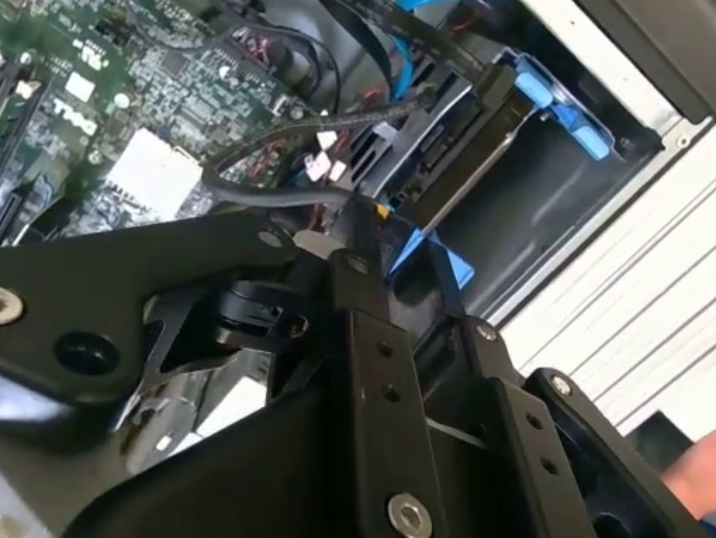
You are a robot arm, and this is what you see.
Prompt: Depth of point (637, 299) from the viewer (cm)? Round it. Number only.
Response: 42

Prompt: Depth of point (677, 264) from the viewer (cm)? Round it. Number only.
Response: 41

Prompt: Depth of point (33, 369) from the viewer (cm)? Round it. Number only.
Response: 6

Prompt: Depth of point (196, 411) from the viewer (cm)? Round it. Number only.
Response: 28

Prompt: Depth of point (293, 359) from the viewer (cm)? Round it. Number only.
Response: 11

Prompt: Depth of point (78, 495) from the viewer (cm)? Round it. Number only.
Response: 6

